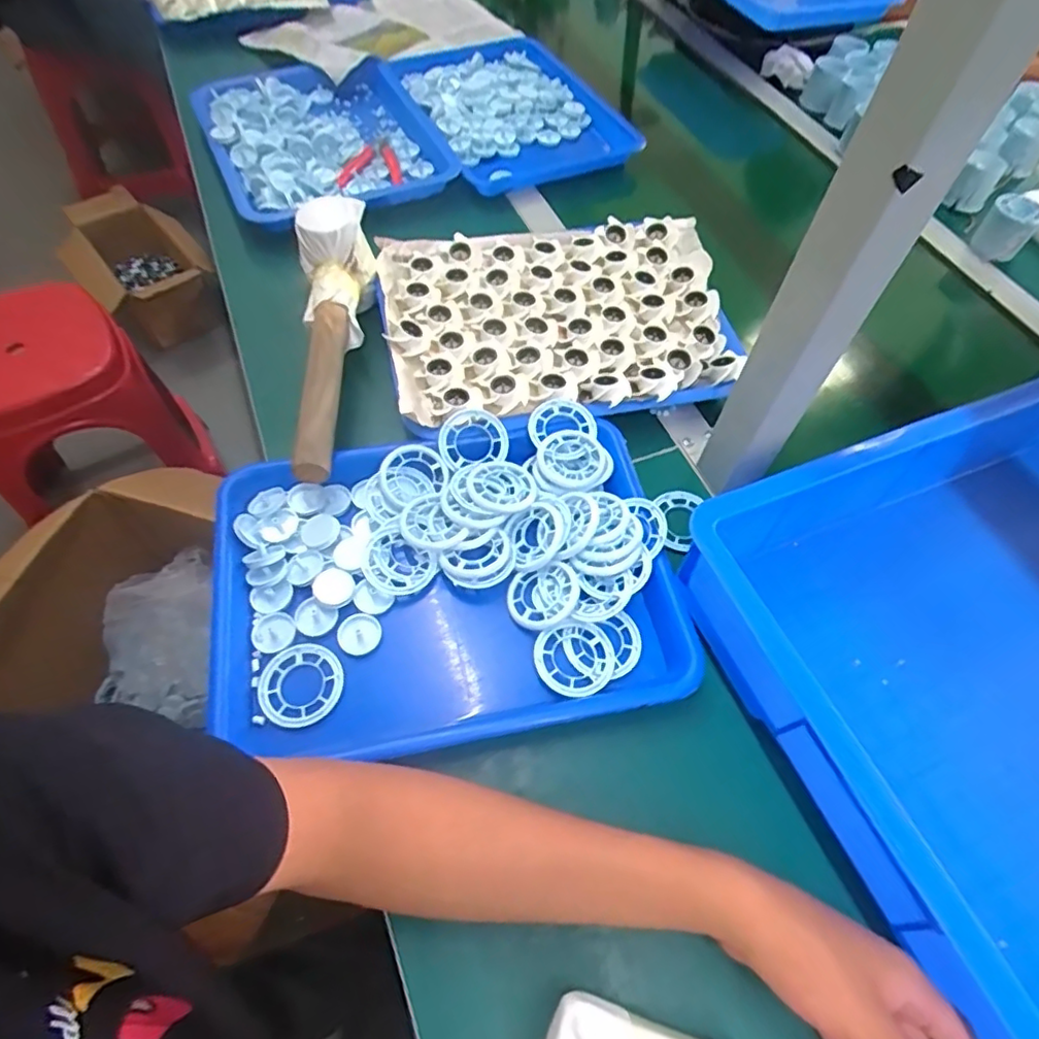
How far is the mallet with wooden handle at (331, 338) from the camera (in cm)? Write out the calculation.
Opposite edges: (327, 195), (324, 481)
True size ≈ 24.8 cm
Apparent size = sqrt((327 - 324)^2 + (481 - 195)^2) = 286 px
Focal length ≈ 630 px
Distance from the camera = focal length * true size / apparent size = 630 * 24.8 / 286 = 54.6 cm
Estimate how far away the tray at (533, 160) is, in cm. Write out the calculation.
Opposite edges: (387, 65), (644, 145)
True size ≈ 37.3 cm
Apparent size = sqrt((644 - 387)^2 + (145 - 65)^2) = 269 px
Distance from the camera = focal length * true size / apparent size = 630 * 37.3 / 269 = 87.4 cm
